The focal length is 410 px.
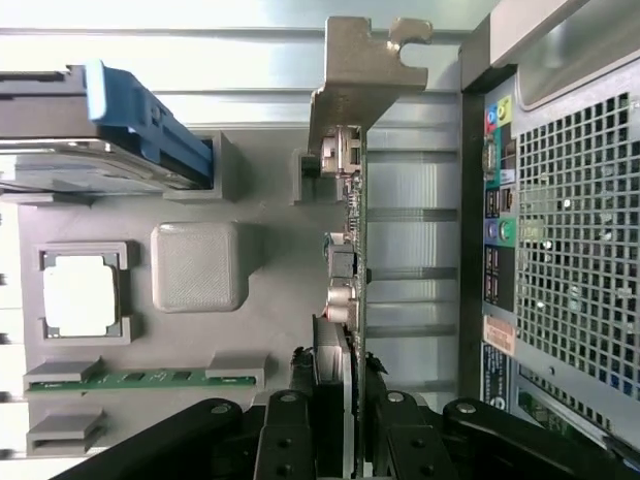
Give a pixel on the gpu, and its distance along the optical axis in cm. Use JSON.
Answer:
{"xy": [351, 261], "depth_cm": 13.7}

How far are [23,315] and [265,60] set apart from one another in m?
0.23

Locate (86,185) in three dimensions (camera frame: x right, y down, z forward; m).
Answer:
(-0.119, -0.028, 0.205)

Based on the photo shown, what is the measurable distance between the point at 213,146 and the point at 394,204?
0.12 metres

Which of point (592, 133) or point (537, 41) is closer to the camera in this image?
point (592, 133)

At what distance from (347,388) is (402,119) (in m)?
0.21

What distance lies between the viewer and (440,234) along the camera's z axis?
27.8 cm

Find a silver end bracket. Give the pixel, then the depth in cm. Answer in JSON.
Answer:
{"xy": [355, 69], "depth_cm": 9.9}

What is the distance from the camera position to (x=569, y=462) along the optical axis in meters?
0.08

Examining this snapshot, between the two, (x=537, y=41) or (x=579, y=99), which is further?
(x=537, y=41)

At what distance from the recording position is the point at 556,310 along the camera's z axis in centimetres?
19.0

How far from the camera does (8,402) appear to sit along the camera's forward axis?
27.1 cm

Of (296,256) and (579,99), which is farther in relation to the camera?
(296,256)

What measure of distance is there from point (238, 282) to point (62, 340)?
0.619ft

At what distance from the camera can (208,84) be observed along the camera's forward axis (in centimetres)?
26.8

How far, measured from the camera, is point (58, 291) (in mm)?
246

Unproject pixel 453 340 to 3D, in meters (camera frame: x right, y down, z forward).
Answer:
(0.092, 0.069, 0.280)

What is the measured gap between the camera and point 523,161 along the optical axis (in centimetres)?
21.8

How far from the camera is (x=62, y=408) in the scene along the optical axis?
262 millimetres
